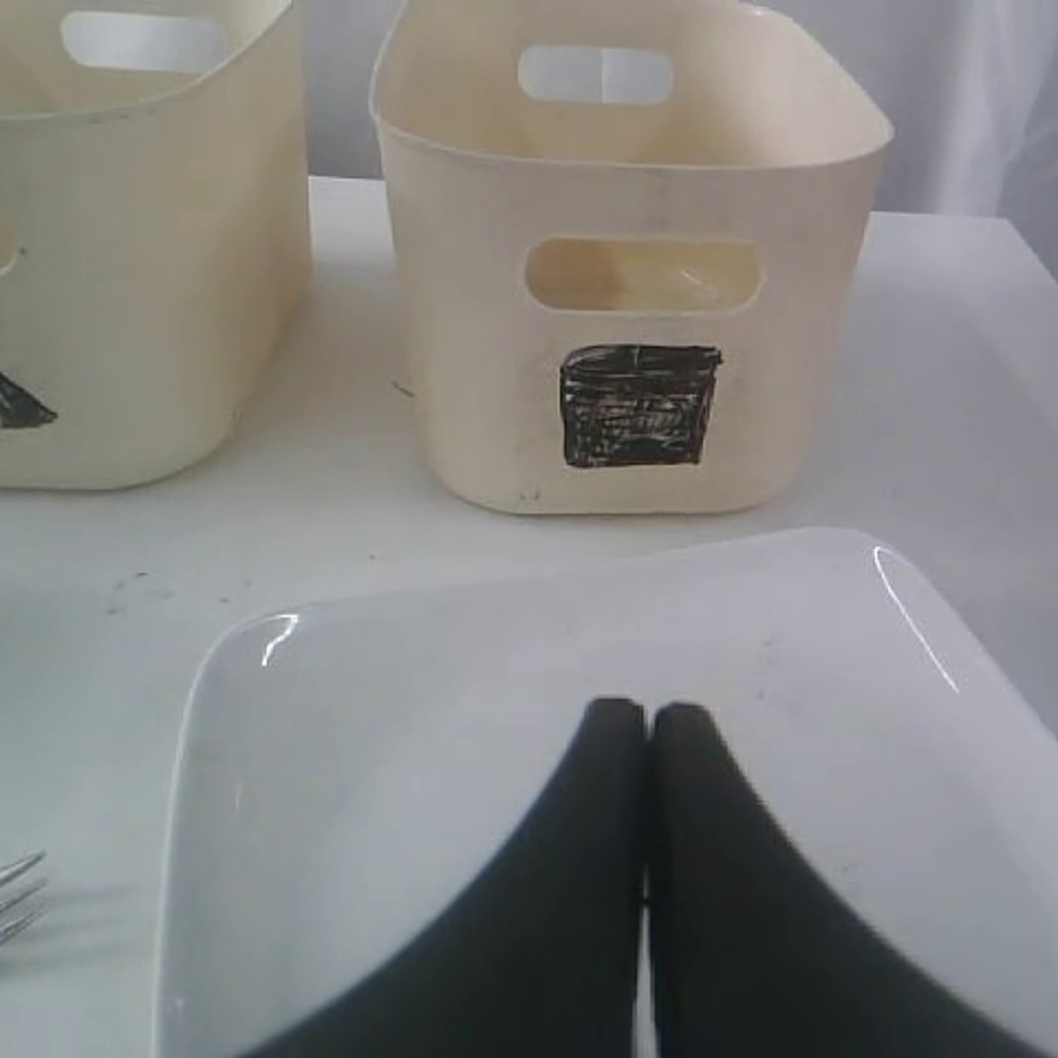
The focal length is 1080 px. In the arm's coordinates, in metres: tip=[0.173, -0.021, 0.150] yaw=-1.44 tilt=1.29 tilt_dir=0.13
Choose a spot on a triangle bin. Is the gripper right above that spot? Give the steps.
Triangle bin: pixel (100, 245)
Going straight down, the gripper lands: below the image
Offset right in the image ≈ -0.171 m
Offset up in the image ≈ 0.247 m
Image right, in the arm's axes = (cos(yaw), sin(yaw)) = (cos(-1.44), sin(-1.44)) = (0.130, -0.991)
Image up, in the arm's axes = (-sin(yaw), cos(yaw)) = (0.991, 0.130)
Move = offset right × image right + offset up × image up = -0.171 × (0.130, -0.991) + 0.247 × (0.991, 0.130) = (0.223, 0.202) m
Goal = tip + move = (0.173, -0.021) + (0.223, 0.202) = (0.396, 0.181) m
Distance to move = √(0.223² + 0.202²) = 0.301 m
Lined up (within 0.02 m)? 0.301 ≥ 0.02, so no
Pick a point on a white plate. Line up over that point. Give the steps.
White plate: pixel (499, 752)
Going straight down, the gripper lands: below the image
Offset right in the image ≈ -0.041 m
Offset up in the image ≈ 0.142 m
Image right, in the arm's axes = (cos(yaw), sin(yaw)) = (cos(-1.44), sin(-1.44)) = (0.130, -0.991)
Image up, in the arm's axes = (-sin(yaw), cos(yaw)) = (0.991, 0.130)
Move = offset right × image right + offset up × image up = -0.041 × (0.130, -0.991) + 0.142 × (0.991, 0.130) = (0.135, 0.059) m
Goal = tip + move = (0.173, -0.021) + (0.135, 0.059) = (0.308, 0.038) m
Distance to move = √(0.135² + 0.059²) = 0.147 m
Lined up before the move (within 0.02 m)? 0.147 ≥ 0.02, so no
